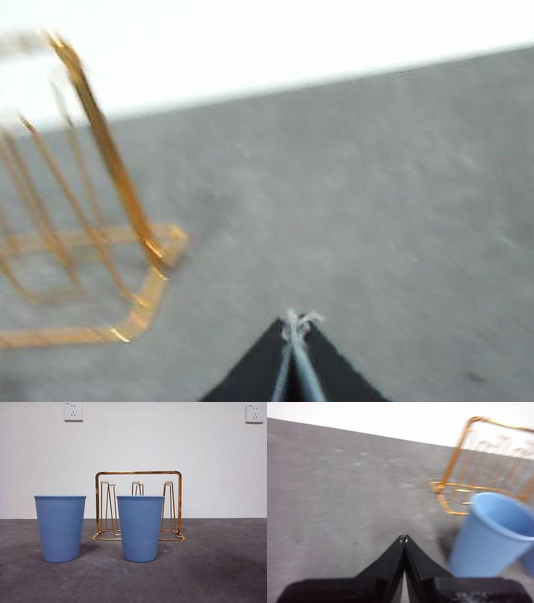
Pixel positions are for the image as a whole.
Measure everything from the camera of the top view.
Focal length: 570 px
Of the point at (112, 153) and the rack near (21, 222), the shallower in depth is the point at (112, 153).
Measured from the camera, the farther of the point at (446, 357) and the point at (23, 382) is the point at (23, 382).
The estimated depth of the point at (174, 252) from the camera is 45.4 cm.
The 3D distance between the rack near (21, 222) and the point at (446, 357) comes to 43.8 cm.
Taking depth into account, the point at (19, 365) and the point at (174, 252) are 13.3 cm apart.
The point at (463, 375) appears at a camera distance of 28.2 cm.
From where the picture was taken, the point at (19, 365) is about 37.5 cm away.
